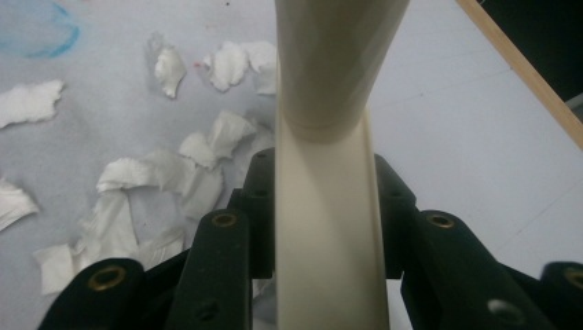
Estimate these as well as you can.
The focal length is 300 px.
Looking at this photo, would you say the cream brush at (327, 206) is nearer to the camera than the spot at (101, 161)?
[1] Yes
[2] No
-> [1] Yes
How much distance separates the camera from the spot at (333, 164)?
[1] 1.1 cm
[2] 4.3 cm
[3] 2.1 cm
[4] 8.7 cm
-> [4] 8.7 cm
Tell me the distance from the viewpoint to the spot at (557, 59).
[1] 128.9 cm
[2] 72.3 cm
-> [1] 128.9 cm
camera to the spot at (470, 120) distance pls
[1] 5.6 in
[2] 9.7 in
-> [2] 9.7 in
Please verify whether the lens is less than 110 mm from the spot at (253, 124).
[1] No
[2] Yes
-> [1] No
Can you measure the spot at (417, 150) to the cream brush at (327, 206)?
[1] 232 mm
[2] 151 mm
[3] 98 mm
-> [2] 151 mm
